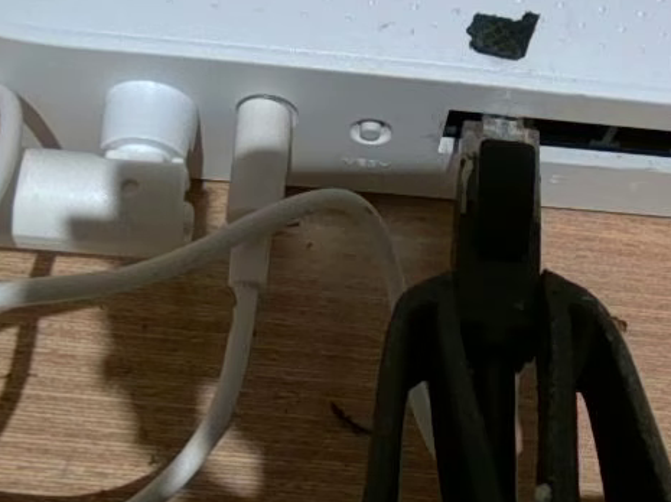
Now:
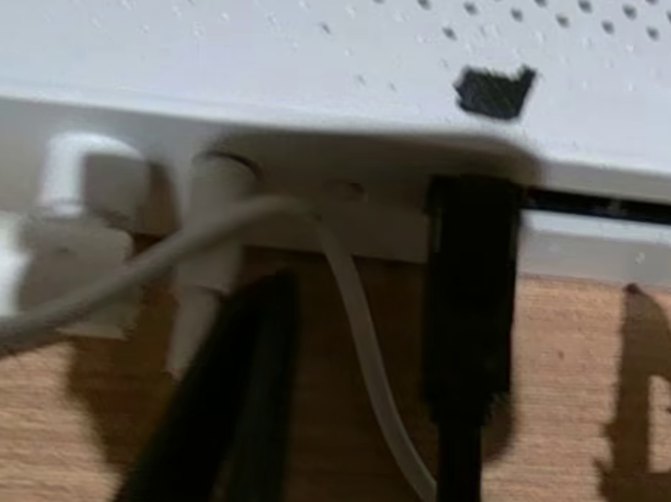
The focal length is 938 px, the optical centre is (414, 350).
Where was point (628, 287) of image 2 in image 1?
[622, 212]
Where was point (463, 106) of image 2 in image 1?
[476, 47]
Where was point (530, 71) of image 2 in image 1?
[533, 16]
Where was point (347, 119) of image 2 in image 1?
[373, 59]
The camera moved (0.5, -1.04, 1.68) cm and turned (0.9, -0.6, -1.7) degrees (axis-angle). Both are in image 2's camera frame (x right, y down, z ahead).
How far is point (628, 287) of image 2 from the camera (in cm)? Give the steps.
Same point in image 1: (622, 212)
Lens distortion: small
Without the rotation = (622, 212) rotated by (-0.9, 0.6, 1.7) degrees = (636, 233)
Disparity in y = 233 − 287 = -54 px
Pixels from centre = 233 − 350 = -117 px
Depth = (focal length × move down − pixels from centre × move ahead) / disparity = (938 × (-1.04) − (-117) × 1.68) / (-54) = (-975.52 − (-196.56)) / (-54) = -778.96 / (-54) = 14.4 cm
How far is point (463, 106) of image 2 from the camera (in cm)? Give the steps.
Same point in image 1: (476, 47)
Lens distortion: small
Without the rotation = (476, 47) rotated by (-0.9, 0.6, 1.7) degrees = (494, 65)
Disparity in y = 65 − 106 = -41 px
Pixels from centre = 65 − 350 = -285 px
Depth = (focal length × move down − pixels from centre × move ahead) / disparity = (938 × (-1.04) − (-285) × 1.68) / (-41) = (-975.52 − (-478.8)) / (-41) = -496.72 / (-41) = 12.1 cm
